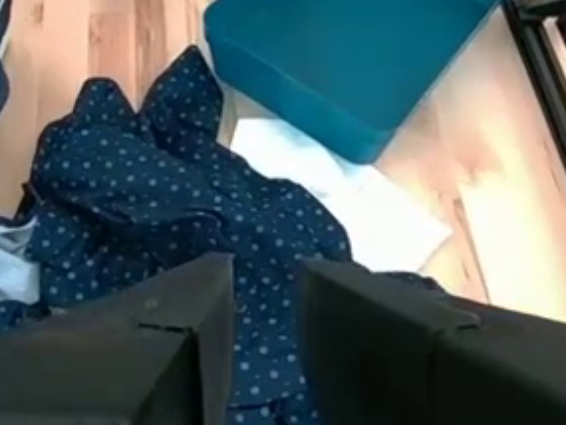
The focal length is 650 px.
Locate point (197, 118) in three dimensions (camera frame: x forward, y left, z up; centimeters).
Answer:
(53.3, 7.2, 7.9)

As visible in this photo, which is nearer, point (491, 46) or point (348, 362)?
point (348, 362)

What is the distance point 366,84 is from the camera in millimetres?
592

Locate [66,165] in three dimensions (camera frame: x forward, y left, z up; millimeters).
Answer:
(452, 157, 34)

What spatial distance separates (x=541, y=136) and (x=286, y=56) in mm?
232

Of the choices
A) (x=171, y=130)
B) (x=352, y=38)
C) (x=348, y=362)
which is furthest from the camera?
(x=352, y=38)

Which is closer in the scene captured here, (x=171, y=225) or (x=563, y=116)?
(x=171, y=225)

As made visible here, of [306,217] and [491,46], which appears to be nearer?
[306,217]

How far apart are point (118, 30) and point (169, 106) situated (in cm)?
12.0

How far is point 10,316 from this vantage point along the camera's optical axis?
40.5cm

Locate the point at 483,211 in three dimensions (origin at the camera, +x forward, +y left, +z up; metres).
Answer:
(0.547, -0.160, 0.002)

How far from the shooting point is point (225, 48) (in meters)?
0.53

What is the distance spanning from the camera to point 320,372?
0.10 metres

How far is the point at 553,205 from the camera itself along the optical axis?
557 mm

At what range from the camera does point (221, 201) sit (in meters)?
0.44

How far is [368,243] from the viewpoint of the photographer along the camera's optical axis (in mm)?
524

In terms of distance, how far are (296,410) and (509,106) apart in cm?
34.7

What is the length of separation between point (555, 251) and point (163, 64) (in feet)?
1.19

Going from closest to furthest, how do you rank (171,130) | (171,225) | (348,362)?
(348,362)
(171,225)
(171,130)

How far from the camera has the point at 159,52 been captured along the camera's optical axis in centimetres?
58.2

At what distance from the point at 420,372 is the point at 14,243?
0.42 metres

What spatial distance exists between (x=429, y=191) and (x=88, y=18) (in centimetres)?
35.0

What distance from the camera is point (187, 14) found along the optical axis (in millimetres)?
607
